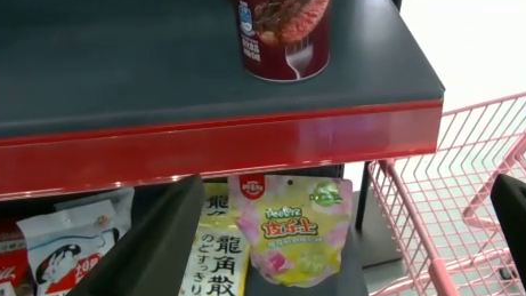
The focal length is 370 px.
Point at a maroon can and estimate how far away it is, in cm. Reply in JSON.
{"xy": [281, 18], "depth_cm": 24.1}
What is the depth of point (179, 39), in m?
0.312
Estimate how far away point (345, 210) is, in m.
0.562
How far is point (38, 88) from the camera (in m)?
0.265
